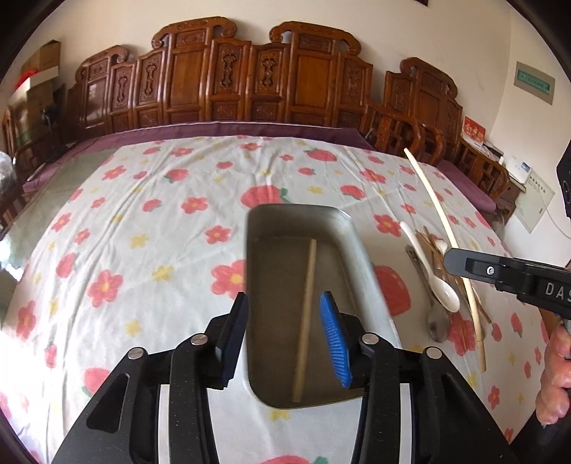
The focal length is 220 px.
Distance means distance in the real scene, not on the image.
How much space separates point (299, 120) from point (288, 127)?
0.458 ft

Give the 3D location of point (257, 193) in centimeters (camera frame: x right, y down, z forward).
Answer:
(-4.6, -8.4, 36.2)

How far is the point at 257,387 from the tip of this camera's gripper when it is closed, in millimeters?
98

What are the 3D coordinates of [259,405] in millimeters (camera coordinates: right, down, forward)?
(-22, 140, 150)

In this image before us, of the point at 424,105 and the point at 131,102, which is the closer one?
the point at 131,102

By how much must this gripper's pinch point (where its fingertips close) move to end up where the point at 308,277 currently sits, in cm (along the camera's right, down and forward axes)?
(2.7, 0.6, 12.1)

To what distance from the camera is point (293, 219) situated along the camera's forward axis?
0.884 feet

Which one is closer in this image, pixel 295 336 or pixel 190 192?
pixel 295 336

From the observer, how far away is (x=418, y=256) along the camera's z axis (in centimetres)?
29.9

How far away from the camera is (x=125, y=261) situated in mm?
232

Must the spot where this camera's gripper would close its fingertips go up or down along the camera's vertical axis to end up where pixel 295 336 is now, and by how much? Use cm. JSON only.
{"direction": "down", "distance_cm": 5.6}

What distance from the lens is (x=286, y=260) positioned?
265 mm

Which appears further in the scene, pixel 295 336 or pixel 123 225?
pixel 123 225

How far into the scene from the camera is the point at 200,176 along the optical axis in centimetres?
38.5

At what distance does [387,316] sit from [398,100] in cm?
141.9

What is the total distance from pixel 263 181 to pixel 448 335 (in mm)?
387

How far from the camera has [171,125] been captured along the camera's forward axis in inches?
37.80

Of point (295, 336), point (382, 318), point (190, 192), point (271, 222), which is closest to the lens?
point (382, 318)

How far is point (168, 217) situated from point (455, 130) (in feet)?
5.954

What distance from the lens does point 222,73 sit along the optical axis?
2.937 ft

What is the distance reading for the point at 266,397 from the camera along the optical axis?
0.507ft

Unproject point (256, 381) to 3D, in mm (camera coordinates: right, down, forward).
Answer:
(-25, 122, 164)

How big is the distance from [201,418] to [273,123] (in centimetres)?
121.3

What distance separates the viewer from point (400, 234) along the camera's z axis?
33.2cm

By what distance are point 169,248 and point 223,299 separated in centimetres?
10.7

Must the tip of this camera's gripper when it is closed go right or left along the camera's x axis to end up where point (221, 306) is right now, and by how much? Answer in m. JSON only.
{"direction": "left", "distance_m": 0.065}

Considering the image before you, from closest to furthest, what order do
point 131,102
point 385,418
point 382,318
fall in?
point 385,418
point 382,318
point 131,102
